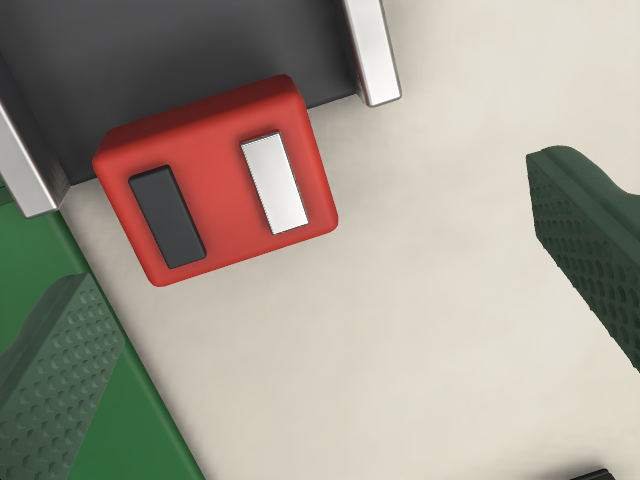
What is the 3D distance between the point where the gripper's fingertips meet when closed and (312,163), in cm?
3.9

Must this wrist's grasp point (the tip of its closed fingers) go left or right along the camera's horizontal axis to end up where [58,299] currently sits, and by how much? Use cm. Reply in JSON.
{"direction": "left", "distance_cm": 5.7}

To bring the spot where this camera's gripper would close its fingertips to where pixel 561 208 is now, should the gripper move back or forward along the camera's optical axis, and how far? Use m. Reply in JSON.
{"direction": "back", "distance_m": 0.028}

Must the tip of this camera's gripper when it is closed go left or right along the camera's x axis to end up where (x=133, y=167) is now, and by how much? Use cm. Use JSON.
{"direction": "left", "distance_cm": 5.0}

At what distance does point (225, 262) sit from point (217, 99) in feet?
0.161

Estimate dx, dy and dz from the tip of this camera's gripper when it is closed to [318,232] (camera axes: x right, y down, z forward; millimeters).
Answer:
(2, -6, 40)

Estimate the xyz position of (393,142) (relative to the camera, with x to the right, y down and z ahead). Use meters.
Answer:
(0.027, -0.036, 0.225)

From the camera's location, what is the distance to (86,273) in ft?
0.478

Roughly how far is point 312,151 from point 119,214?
5.8 cm

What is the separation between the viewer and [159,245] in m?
0.176

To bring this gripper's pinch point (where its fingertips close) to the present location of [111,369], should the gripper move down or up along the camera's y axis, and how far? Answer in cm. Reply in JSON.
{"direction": "down", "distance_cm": 2.7}

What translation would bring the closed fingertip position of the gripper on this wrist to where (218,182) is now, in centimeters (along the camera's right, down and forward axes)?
(-2.7, -2.0, 2.8)

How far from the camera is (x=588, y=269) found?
11.1cm

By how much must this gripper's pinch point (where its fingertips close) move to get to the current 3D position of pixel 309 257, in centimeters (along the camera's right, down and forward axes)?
(-0.2, 0.3, 9.5)

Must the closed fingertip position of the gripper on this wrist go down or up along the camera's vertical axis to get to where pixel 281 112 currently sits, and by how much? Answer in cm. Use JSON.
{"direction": "up", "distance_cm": 3.9}

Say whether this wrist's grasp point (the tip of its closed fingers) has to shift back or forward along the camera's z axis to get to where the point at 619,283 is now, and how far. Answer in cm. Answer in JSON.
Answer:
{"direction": "back", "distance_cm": 4.7}

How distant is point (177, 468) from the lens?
26.9 centimetres

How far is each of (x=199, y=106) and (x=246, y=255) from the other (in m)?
0.047

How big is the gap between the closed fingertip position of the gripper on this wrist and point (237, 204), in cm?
4.1

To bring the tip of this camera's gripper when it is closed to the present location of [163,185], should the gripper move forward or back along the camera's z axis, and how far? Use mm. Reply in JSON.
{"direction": "forward", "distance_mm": 22}
